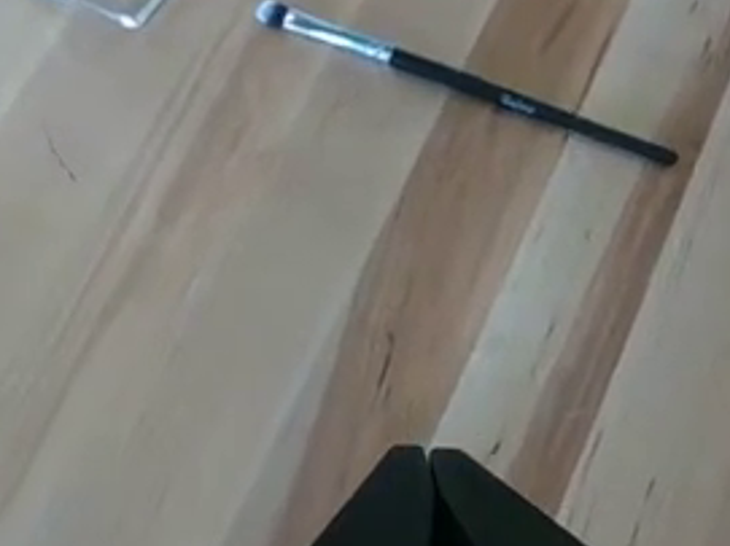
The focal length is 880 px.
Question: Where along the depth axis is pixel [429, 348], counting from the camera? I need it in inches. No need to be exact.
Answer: About 11 in.

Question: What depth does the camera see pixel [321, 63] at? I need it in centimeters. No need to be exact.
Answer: The depth is 31 cm.

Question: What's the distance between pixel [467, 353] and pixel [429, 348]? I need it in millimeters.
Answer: roughly 12 mm

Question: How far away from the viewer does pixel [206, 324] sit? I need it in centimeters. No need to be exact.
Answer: About 28 cm.

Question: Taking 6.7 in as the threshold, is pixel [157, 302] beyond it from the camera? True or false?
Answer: True.

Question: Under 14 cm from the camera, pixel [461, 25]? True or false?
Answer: False.

